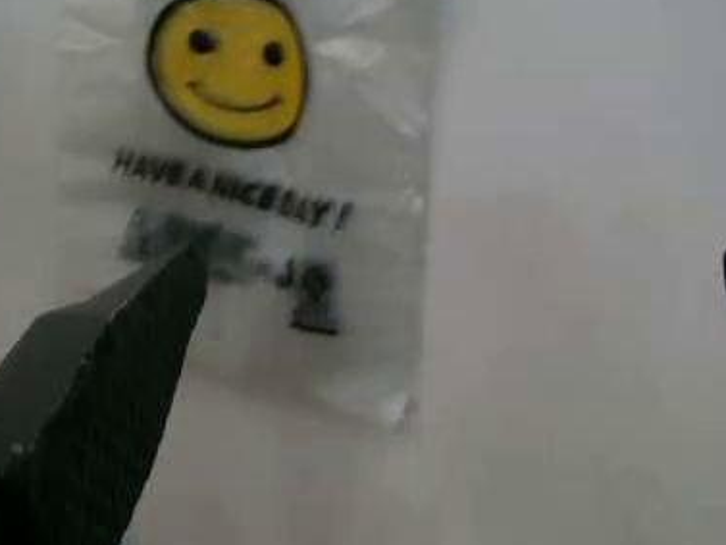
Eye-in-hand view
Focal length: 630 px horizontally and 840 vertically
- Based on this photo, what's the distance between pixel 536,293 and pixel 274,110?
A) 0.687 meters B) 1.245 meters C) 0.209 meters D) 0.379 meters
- C
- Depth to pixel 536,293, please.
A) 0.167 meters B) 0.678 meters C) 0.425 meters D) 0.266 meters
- C
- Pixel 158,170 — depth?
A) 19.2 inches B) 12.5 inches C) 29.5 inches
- A
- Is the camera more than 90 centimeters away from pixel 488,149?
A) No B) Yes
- A
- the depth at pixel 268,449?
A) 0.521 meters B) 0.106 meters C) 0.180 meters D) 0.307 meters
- A
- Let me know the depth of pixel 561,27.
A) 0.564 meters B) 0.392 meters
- B
